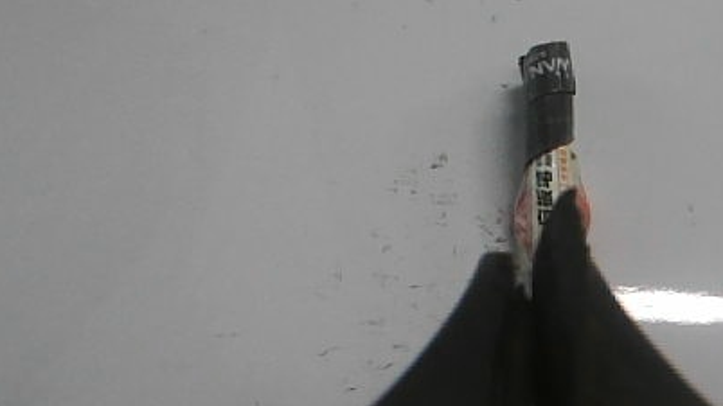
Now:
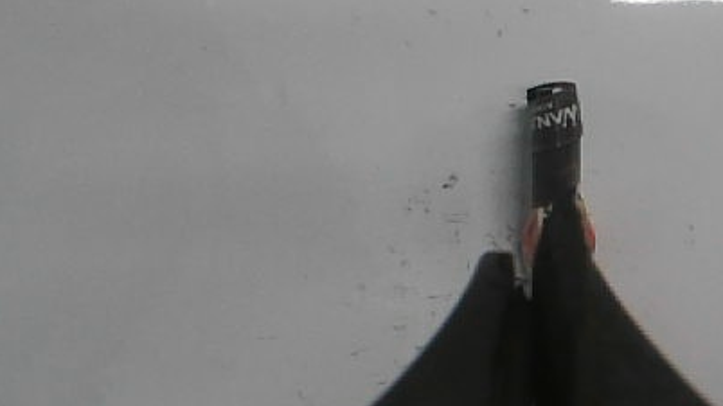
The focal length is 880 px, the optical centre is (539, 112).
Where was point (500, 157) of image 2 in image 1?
[491, 136]
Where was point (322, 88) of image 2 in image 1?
[317, 70]
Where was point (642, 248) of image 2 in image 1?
[640, 232]
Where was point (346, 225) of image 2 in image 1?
[327, 207]
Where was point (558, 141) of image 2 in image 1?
[552, 88]
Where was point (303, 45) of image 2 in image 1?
[301, 29]
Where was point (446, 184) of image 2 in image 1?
[435, 164]
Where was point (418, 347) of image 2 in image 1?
[395, 345]
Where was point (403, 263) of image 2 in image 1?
[385, 248]
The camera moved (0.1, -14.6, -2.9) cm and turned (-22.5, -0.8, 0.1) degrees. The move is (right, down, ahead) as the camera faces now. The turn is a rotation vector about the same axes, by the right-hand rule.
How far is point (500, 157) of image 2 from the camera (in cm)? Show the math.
Same point in image 1: (491, 136)
Lens distortion: small
Without the rotation = (491, 136) rotated by (22.5, 0.8, -0.1) degrees = (500, -225)
Disparity in y = -225 - 157 = -382 px
Pixels from centre = -225 - 112 = -337 px
Depth = (focal length · move down - pixels from centre · move ahead) / disparity = (880 · (-14.6) - (-337) · (-2.9)) / (-382) = (-12848 - 977.3) / (-382) = -13825.3 / (-382) = 36.2 cm
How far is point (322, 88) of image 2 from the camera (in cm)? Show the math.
Same point in image 1: (317, 70)
Lens distortion: small
Without the rotation = (317, 70) rotated by (22.5, 0.8, -0.1) degrees = (307, -301)
Disparity in y = -301 - 88 = -389 px
Pixels from centre = -301 - 112 = -413 px
Depth = (focal length · move down - pixels from centre · move ahead) / disparity = (880 · (-14.6) - (-413) · (-2.9)) / (-389) = (-12848 - 1197.7) / (-389) = -14045.7 / (-389) = 36.1 cm
